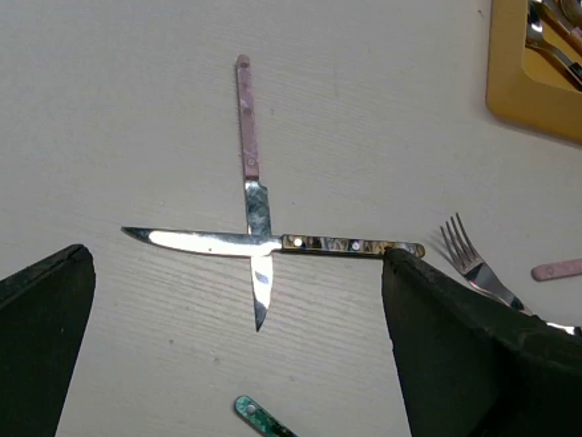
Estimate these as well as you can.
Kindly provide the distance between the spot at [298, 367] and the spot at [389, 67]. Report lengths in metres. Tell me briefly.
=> A string stretched from the spot at [298, 367] to the spot at [389, 67] would measure 0.284 m.
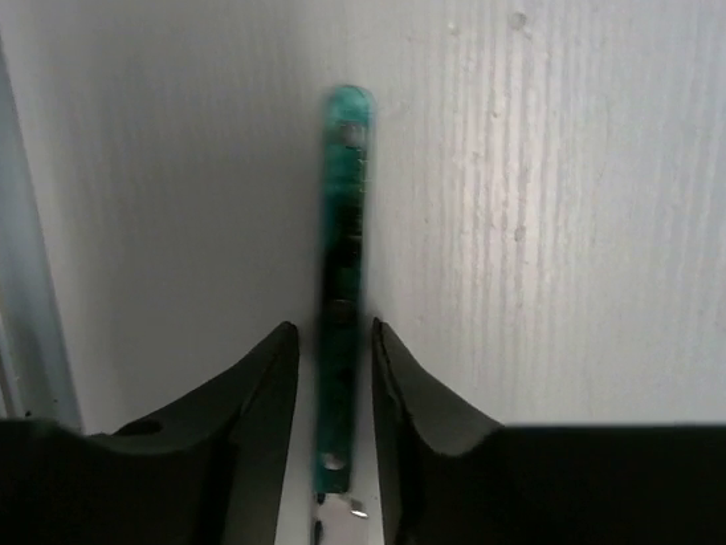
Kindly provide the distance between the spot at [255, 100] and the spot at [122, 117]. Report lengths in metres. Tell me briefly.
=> A string stretched from the spot at [255, 100] to the spot at [122, 117] would measure 0.036 m.
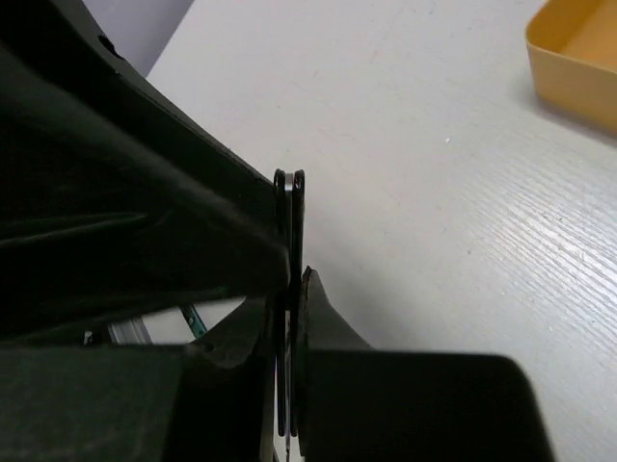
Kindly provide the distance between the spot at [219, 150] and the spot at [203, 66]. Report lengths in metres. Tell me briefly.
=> A string stretched from the spot at [219, 150] to the spot at [203, 66] would measure 0.453 m.
